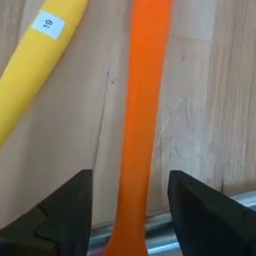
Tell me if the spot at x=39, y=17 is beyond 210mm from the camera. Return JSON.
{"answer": false}
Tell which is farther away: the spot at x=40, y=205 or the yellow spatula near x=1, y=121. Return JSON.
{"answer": "yellow spatula near x=1, y=121"}
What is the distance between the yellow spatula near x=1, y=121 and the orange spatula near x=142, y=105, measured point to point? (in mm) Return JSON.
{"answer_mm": 54}
